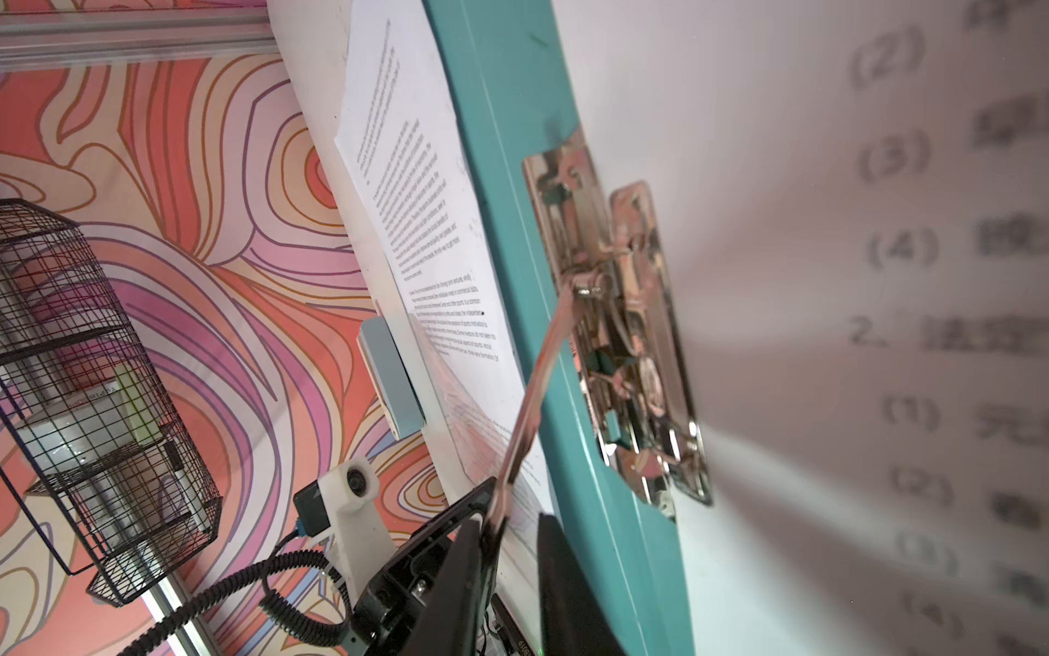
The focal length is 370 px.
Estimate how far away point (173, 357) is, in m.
0.50
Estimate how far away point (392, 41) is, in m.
0.15
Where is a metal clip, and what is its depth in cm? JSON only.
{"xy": [599, 238], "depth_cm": 8.2}
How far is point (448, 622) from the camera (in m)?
0.06
